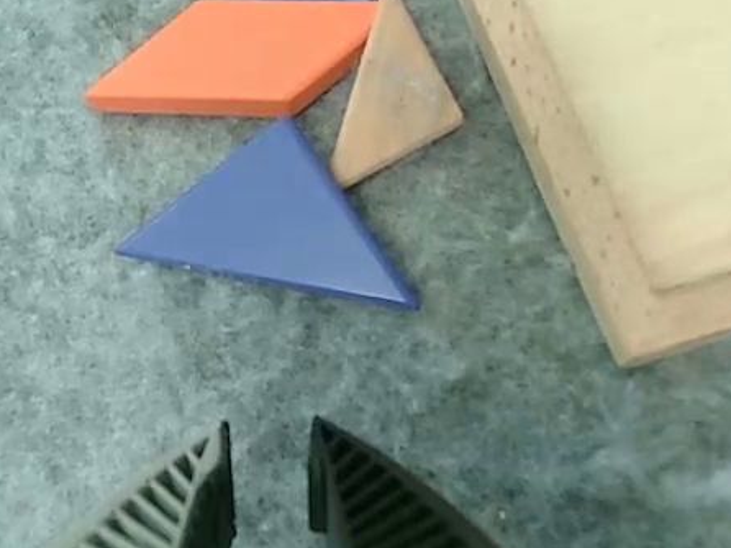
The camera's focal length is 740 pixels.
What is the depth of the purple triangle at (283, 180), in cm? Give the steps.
Real size: about 3.3 cm
Endpoints: (266, 282), (294, 124)
Size in pixels = sqrt((294 - 266)^2 + (282 - 124)^2) = 160 px
Depth = focal length * real size / size in pixels = 740 * 3.3 / 160 = 15.3 cm
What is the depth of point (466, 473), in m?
0.147
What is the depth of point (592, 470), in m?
0.143
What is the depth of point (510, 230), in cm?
15.7
